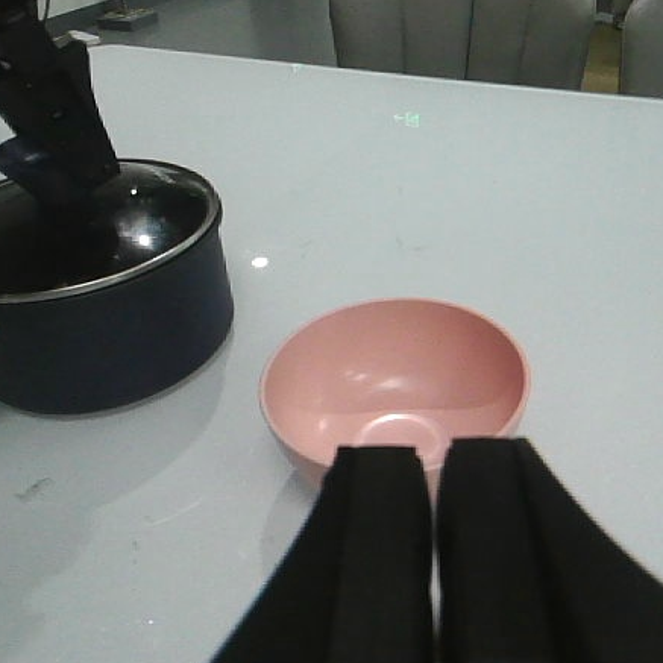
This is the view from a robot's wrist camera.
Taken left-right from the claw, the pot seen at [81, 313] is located 18 centimetres left.
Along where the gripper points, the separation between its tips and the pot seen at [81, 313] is 27 centimetres.
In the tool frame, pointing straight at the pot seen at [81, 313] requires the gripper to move down.
